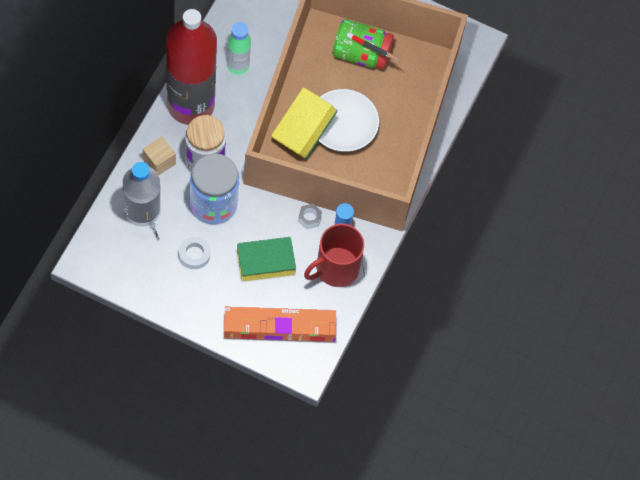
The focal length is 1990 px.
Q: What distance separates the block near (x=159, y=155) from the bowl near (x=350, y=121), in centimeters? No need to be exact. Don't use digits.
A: Thirty-six centimetres
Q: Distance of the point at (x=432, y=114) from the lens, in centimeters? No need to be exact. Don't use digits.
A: Three hundred fifty-four centimetres
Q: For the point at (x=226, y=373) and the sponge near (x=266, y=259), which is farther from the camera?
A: The point at (x=226, y=373)
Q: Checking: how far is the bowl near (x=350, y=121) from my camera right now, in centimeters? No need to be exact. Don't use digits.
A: Three hundred sixty-six centimetres
